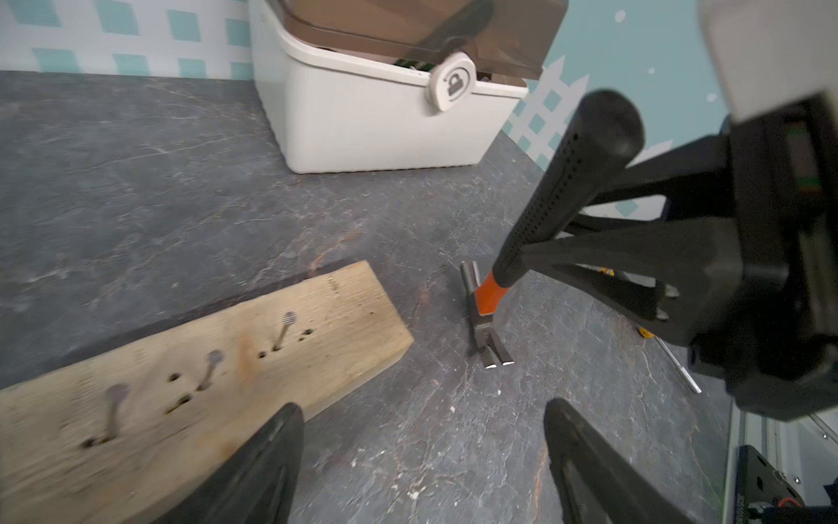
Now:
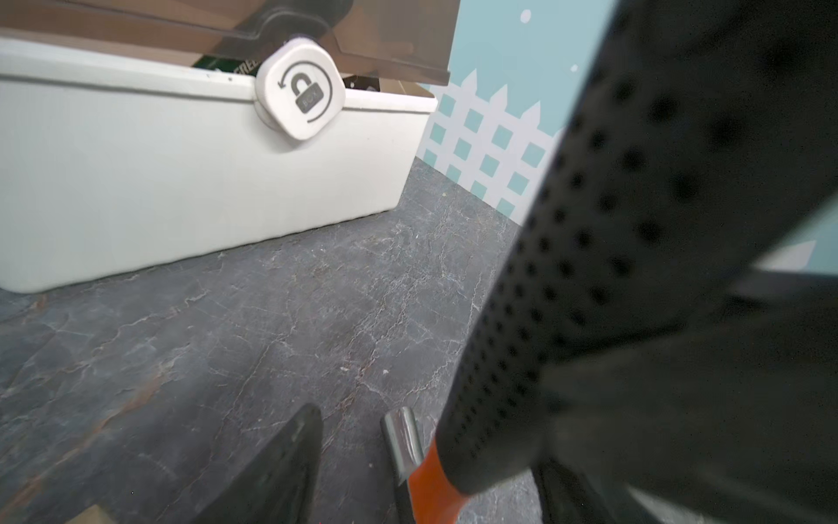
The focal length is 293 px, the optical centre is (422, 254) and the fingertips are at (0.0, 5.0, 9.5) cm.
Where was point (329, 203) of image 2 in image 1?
[440, 151]
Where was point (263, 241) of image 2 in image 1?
[396, 170]
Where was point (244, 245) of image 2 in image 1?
[385, 170]
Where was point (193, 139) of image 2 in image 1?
[391, 104]
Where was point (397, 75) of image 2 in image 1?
[505, 72]
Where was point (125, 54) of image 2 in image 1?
[370, 59]
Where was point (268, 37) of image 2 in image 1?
[443, 51]
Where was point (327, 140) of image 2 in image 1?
[454, 111]
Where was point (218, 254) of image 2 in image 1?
[372, 172]
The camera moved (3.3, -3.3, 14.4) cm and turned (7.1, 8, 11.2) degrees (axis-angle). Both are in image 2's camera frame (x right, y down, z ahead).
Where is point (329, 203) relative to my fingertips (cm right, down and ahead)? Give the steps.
Match in image 1: (440, 151)
Lens distortion: small
Corrected for the turn = (440, 151) rotated by (-7.1, -8, -11.2) degrees = (383, 192)
Parallax in x = 383 - 329 = 54 px
Pixels from centre = 383 - 422 = -39 px
Depth = (focal length · move right - pixels from centre · move ahead) / parallax = (293 · 3.3 - (-39) · 14.4) / 54 = (966.9 - (-561.6)) / 54 = 1528.5 / 54 = 28.3 cm
Right of the camera ≈ -9.0 cm
Down from the camera ≈ -4.6 cm
Offset = (right, down, depth) - fingertips = (-9.0, -4.6, 28.3) - (0.0, 5.0, 9.5) = (-9.0, -9.6, 18.8) cm
Would closing now pinch that exact spot? no
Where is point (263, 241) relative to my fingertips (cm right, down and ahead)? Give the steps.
Match in image 1: (396, 170)
Lens distortion: small
Corrected for the turn = (396, 170) rotated by (-7.1, -8, -11.2) degrees = (343, 217)
Parallax in x = 343 - 263 = 80 px
Pixels from centre = 343 - 422 = -79 px
Depth = (focal length · move right - pixels from centre · move ahead) / parallax = (293 · 3.3 - (-79) · 14.4) / 80 = (966.9 - (-1137.6)) / 80 = 2104.5 / 80 = 26.3 cm
Right of the camera = (x - centre x) · depth / focal length = (263 - 422) · 26.3 / 293 = -14.3 cm
Down from the camera = (y - centre y) · depth / focal length = (241 - 254) · 26.3 / 293 = -1.2 cm
Offset = (right, down, depth) - fingertips = (-14.3, -1.2, 26.3) - (0.0, 5.0, 9.5) = (-14.3, -6.2, 16.8) cm
Would closing now pinch that exact spot? no
